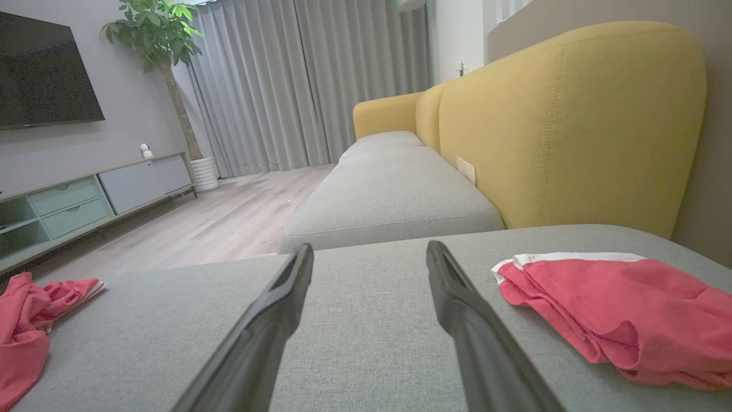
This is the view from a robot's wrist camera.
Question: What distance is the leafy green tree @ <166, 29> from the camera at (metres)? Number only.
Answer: 2.60

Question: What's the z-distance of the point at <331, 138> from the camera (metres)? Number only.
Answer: 3.73

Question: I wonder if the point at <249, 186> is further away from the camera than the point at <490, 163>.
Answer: Yes.

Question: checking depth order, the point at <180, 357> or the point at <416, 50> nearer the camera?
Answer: point at <180, 357>

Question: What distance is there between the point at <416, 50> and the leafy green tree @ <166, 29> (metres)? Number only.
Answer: 2.61

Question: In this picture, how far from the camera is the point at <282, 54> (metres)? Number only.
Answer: 3.37

